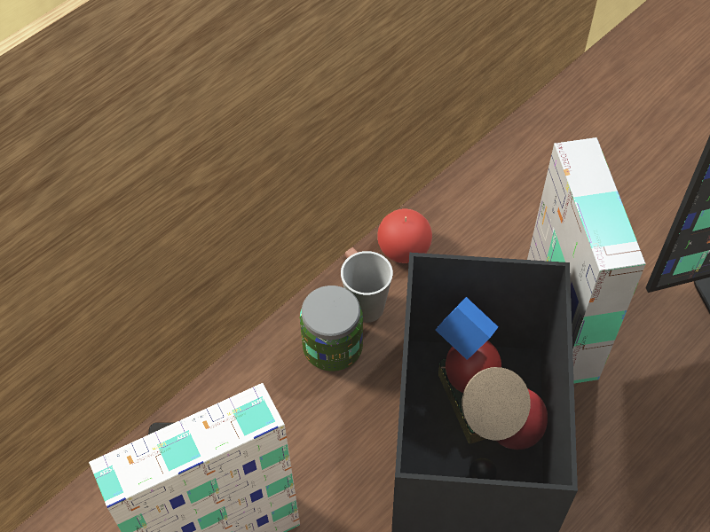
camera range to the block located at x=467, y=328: 4.3 feet
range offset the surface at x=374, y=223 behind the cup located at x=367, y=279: 2.7 feet
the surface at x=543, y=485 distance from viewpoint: 3.8 feet
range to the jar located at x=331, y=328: 4.6 feet
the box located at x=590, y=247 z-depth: 4.1 feet
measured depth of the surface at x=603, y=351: 4.6 feet
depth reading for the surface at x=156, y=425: 4.7 feet
